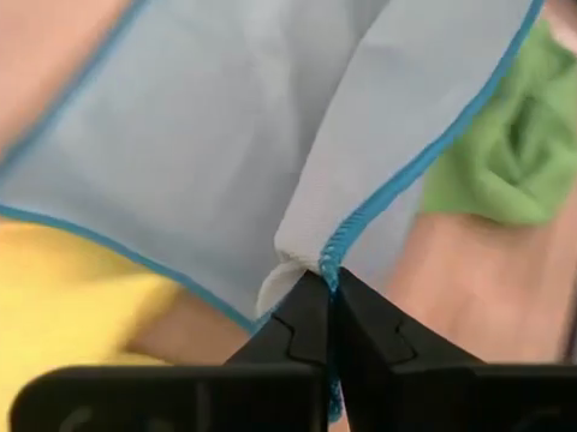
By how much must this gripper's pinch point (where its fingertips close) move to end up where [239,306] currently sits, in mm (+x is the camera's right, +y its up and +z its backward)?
(-39, -32, -115)

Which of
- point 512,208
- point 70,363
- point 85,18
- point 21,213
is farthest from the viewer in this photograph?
point 512,208

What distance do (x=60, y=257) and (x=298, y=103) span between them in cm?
16.9

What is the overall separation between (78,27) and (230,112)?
9.5cm

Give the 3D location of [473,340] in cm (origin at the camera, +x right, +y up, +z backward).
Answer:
(13.6, -9.2, -28.3)

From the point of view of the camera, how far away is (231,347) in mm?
219

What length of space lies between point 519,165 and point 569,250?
0.357 feet

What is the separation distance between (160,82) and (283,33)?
9.3 cm

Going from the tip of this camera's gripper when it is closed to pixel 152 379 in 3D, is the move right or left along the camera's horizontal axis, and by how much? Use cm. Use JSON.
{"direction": "left", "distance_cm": 2.4}

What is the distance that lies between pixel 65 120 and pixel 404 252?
22.5cm

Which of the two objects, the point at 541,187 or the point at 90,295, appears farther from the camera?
the point at 541,187

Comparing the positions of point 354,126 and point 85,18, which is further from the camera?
point 85,18

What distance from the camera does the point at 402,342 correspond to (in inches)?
2.52

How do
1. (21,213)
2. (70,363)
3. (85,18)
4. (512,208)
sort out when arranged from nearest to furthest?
(70,363)
(21,213)
(85,18)
(512,208)

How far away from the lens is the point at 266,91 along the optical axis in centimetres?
25.6

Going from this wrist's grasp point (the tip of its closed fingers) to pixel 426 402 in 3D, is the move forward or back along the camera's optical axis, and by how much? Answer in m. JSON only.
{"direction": "back", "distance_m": 0.063}

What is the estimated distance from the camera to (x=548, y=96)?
0.32 meters

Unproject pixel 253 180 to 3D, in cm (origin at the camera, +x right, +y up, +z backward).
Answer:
(-2.2, 2.2, -24.2)

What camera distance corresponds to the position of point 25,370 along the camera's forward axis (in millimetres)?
160

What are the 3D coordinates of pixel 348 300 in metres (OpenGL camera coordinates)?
(0.013, -0.018, -0.083)

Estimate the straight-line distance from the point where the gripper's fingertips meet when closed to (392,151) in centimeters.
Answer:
9.7

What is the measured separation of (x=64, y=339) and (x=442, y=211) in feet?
0.84

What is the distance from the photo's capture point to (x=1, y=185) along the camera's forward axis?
19.2 centimetres

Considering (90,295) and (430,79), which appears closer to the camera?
(90,295)

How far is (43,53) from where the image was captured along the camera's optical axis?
211 mm

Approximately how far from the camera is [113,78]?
222mm

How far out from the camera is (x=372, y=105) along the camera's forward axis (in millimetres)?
198
